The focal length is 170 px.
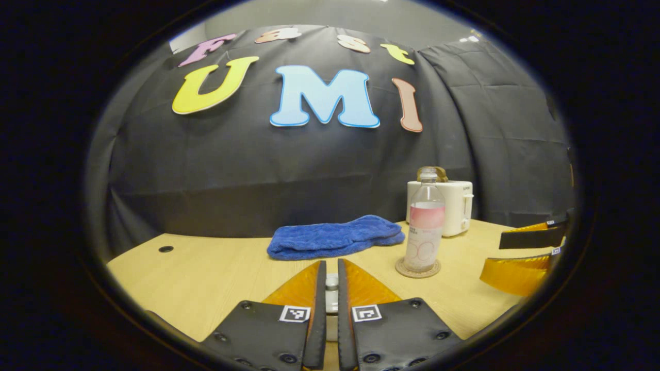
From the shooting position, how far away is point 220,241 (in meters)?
0.413

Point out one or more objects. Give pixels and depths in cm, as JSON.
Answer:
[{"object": "lid knob", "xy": [331, 282], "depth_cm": 8.6}]

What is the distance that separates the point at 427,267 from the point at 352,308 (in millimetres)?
262

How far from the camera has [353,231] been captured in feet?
1.440

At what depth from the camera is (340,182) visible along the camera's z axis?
0.531 m

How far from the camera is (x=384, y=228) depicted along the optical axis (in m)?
0.439

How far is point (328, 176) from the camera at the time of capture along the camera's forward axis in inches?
20.46

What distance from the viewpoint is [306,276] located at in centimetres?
9.3

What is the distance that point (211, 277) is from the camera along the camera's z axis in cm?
21.3

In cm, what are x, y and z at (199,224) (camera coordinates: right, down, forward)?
(-44.5, 13.6, 42.0)

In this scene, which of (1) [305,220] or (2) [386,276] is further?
(1) [305,220]

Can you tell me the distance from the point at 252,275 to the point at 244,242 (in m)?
0.201

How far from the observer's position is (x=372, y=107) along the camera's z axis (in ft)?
1.806

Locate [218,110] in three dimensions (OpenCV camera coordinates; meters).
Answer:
(-0.384, -0.311, 0.408)

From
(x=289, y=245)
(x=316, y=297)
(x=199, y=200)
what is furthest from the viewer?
(x=199, y=200)

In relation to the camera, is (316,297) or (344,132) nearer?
(316,297)

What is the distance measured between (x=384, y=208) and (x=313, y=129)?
40.3 centimetres

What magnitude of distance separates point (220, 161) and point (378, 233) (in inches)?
20.42
